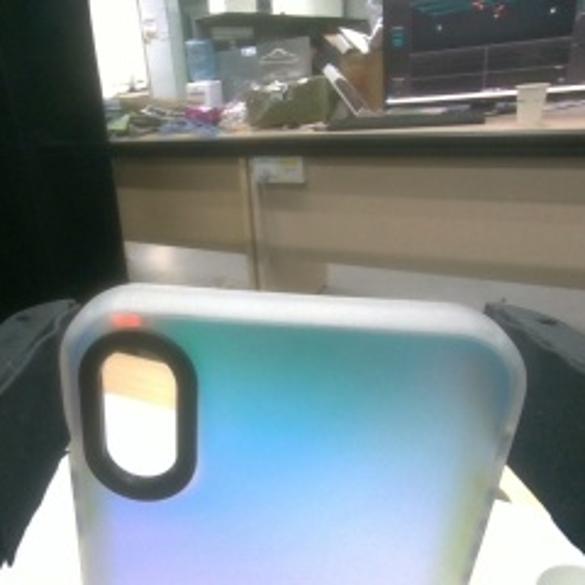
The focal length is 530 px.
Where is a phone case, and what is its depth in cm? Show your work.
Location: (342, 410)
Opposite edges: (71, 435), (510, 435)
Apparent size = 510 - 71 = 439 px
Real size ~ 6.3 cm
Distance = focal length * real size / apparent size = 530 * 6.3 / 439 = 7.6 cm
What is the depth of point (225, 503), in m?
0.08
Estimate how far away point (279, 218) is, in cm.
176.1
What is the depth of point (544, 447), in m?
0.08
